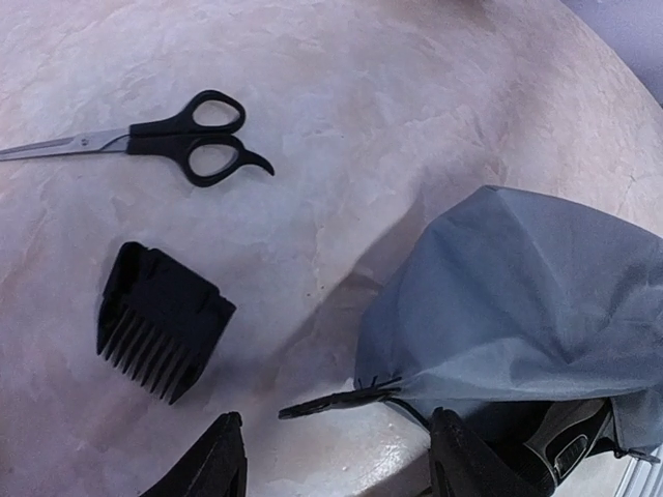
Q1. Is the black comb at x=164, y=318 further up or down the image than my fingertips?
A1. up

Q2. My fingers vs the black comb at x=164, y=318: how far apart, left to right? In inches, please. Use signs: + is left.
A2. +2.6

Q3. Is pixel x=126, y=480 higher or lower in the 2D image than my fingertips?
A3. lower

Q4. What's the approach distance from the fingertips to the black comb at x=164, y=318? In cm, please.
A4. 4.3

